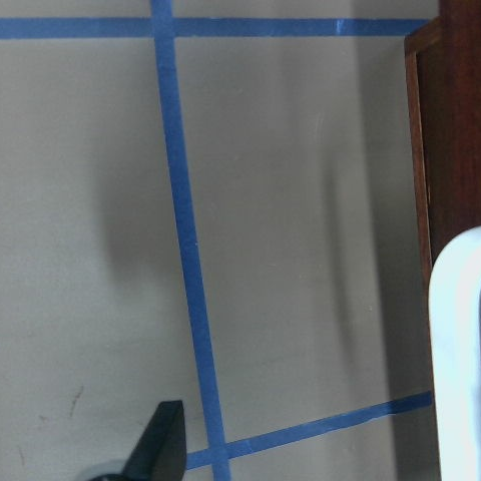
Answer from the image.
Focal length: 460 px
Q1. Which vertical adjustment, up or down in the camera picture, aims the jaws straight at the white handle?
A1. up

Q2. Where does the white handle sit laterally compared with the fingertips? Round it.
A2. right 4 cm

